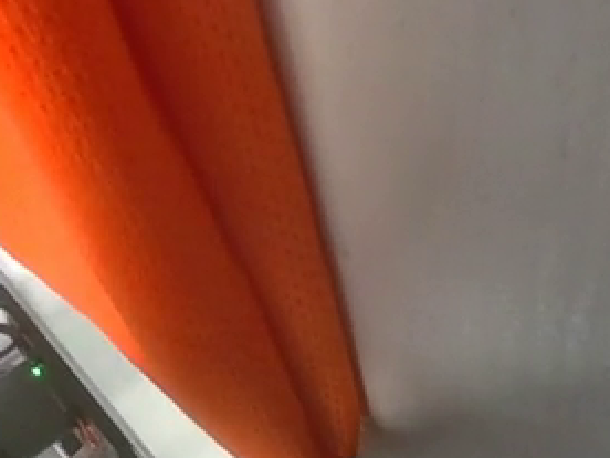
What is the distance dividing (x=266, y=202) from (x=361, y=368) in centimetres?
3.3

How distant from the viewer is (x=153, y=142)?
9.3 cm

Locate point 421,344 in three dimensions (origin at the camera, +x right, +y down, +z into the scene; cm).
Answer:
(1.3, 1.3, 9.9)

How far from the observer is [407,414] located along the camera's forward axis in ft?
0.379

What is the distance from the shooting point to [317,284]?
0.353ft

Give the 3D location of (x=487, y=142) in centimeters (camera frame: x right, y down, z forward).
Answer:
(1.3, -0.6, 6.8)

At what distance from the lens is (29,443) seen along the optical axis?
57.1cm

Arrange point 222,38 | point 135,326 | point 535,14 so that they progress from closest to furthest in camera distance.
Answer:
point 535,14 → point 222,38 → point 135,326

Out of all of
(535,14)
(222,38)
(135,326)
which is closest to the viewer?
(535,14)

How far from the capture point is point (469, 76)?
6.5cm

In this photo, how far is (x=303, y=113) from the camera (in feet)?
0.305

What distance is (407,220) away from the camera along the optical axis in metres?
0.085

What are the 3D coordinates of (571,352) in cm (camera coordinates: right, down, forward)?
(2.2, 1.0, 7.3)

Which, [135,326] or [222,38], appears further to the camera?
[135,326]

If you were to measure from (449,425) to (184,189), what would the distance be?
0.142ft

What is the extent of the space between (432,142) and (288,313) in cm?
4.1

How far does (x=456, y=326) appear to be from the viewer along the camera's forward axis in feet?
0.293

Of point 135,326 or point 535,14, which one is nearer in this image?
point 535,14

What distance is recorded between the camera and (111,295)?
107mm

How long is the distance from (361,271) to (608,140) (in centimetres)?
4.8

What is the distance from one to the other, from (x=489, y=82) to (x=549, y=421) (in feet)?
0.119
